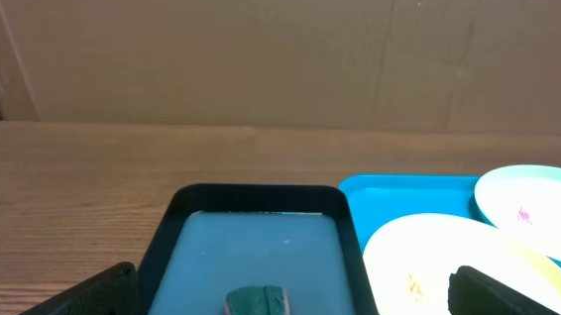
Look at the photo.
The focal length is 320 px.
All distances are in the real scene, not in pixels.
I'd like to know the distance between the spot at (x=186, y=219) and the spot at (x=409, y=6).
approx 48.4 centimetres
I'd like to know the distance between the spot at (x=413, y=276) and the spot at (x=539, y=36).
approx 52.5 centimetres
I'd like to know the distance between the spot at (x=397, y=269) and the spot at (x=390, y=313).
approx 5.2 centimetres
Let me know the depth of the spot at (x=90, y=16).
I'd estimate 55.7 centimetres.
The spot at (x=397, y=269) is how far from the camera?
The spot at (x=397, y=269) sits about 30.3 centimetres away.
